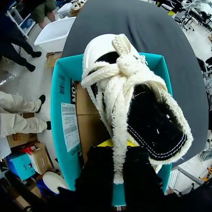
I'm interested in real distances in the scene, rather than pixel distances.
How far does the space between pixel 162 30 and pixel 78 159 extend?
67.6cm

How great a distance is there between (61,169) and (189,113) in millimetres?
471

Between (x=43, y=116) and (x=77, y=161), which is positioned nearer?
(x=77, y=161)

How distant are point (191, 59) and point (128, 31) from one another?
1.205 feet

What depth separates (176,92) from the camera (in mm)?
287

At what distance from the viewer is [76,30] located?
1.101 feet

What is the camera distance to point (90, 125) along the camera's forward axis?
0.954ft

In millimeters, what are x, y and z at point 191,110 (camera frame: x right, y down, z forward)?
(364, 23, 277)

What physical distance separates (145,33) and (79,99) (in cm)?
41.5

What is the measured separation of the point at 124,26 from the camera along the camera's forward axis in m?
0.322

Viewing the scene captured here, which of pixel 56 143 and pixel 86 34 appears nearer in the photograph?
pixel 56 143

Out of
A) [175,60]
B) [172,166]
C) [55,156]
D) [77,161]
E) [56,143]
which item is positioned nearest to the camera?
[56,143]

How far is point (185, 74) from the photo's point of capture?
289 millimetres

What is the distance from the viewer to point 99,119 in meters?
0.291

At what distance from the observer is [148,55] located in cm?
15.3

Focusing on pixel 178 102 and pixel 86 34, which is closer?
pixel 178 102

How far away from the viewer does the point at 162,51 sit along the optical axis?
303mm

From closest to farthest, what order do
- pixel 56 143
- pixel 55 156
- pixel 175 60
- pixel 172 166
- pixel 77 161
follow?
pixel 56 143 → pixel 77 161 → pixel 172 166 → pixel 175 60 → pixel 55 156

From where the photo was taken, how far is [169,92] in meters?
0.150

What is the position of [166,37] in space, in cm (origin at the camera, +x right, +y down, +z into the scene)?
(29.6, -36.0, 30.7)

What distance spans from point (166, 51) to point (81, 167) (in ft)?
1.810

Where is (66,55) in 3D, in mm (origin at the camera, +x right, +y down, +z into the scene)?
(-173, -209, 325)

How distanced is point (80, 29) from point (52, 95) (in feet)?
1.306
